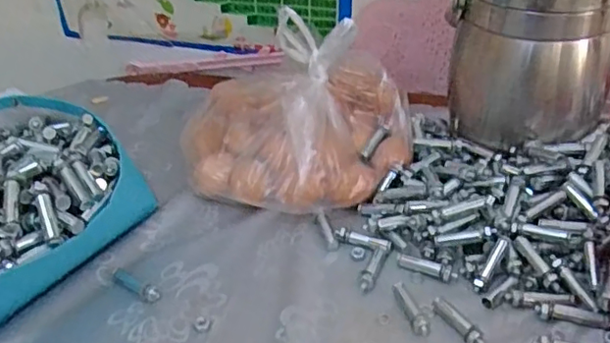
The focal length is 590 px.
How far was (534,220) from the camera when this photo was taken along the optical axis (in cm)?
53.2

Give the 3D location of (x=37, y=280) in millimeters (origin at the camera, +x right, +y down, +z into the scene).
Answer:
(-222, 90, 494)

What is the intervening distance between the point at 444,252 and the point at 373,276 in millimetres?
72

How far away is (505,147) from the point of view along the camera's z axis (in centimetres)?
60.8

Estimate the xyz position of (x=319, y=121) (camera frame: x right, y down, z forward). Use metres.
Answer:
(0.014, -0.049, 0.577)

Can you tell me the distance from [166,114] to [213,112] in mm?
182

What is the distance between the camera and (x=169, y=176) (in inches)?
26.44

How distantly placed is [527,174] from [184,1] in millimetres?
536

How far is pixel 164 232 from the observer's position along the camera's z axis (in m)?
0.593

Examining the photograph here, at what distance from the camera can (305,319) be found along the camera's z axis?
491mm

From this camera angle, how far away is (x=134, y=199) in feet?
1.902

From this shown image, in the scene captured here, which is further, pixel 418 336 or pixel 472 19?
pixel 472 19

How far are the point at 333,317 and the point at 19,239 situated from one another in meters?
0.258

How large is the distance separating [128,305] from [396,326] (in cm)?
23.1

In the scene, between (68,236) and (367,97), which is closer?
(68,236)

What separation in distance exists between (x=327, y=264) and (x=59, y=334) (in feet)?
0.773

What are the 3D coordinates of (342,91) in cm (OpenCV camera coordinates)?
(4.2, -8.8, 65.4)

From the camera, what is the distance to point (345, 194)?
572 mm

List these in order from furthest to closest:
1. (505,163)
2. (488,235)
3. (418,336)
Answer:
(505,163)
(488,235)
(418,336)

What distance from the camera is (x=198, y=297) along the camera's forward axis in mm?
521

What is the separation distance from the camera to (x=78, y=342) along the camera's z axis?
0.487 metres

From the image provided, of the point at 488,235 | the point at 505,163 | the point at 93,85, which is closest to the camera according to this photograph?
the point at 488,235
